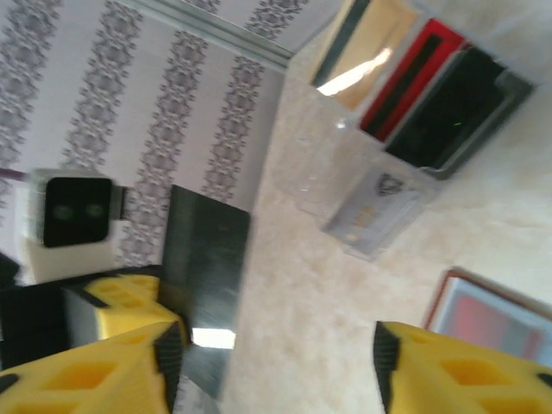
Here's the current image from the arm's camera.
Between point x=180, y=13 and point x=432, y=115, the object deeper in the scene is point x=180, y=13.
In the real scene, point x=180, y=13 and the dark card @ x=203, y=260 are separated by 69.7cm, point to point.
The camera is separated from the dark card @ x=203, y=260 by 14.6cm.
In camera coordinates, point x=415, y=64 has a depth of 24.7cm.
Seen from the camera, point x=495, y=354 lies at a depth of 7.0cm.
